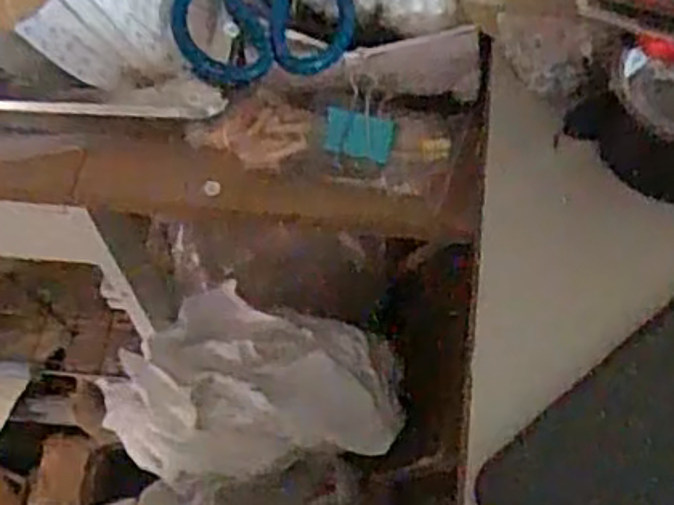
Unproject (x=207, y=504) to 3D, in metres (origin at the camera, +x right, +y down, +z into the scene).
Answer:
(-0.108, 0.212, 0.777)

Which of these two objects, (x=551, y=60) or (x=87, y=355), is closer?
(x=551, y=60)

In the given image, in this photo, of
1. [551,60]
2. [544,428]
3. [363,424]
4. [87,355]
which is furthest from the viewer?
[87,355]

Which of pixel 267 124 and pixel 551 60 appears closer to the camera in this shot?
pixel 551 60

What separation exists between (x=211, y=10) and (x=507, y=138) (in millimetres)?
194

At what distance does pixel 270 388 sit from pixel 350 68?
0.32 m

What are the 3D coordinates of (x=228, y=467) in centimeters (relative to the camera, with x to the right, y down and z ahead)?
(-9.1, 18.1, 77.7)

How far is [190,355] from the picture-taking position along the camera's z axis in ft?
2.58

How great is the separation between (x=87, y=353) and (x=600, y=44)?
76.0 cm

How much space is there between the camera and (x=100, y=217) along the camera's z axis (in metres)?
0.63

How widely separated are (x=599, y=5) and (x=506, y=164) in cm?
10.2

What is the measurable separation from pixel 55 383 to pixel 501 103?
700 millimetres

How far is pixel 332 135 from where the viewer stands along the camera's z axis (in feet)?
1.86

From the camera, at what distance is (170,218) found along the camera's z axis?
2.006ft

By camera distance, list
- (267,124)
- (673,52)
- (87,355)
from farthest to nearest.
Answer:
1. (87,355)
2. (267,124)
3. (673,52)

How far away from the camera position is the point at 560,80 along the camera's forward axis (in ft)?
1.68

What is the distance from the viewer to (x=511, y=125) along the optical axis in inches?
21.03

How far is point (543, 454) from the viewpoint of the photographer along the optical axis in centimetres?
39.5

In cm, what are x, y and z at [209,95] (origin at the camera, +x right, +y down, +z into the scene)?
(-7.4, -9.1, 54.1)

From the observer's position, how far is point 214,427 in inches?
29.94

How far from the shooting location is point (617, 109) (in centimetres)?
48.8

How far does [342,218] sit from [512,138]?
12.1 centimetres
